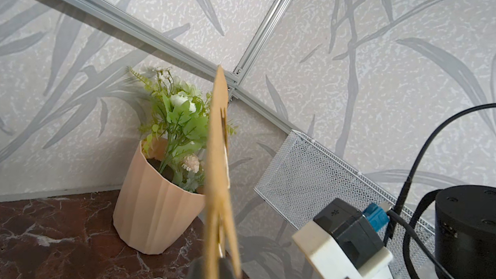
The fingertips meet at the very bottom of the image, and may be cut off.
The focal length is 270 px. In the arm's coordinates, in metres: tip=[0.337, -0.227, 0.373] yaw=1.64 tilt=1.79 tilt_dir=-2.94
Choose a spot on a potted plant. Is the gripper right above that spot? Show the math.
Potted plant: at (161, 200)
Spot straight below the gripper: (211, 272)
Gap right in the image ≈ 0.008 m, ignoring height (the point only appears left of the landing spot because of the viewpoint)
Gap up in the image ≈ 0.399 m
Image right, in the arm's axes = (cos(yaw), sin(yaw)) = (cos(1.64), sin(1.64)) = (-0.069, 0.998)
Image up, in the arm's axes = (-sin(yaw), cos(yaw)) = (-0.998, -0.069)
Move = gap right × image right + gap up × image up = 0.008 × (-0.069, 0.998) + 0.399 × (-0.998, -0.069) = (-0.399, -0.020) m
Target = tip + move = (0.337, -0.227) + (-0.399, -0.020) = (-0.062, -0.247) m
Length of the move = √((-0.399)² + (-0.020)²) = 0.400 m
Lined up (within 0.02 m)? 0.400 ≥ 0.02, so no
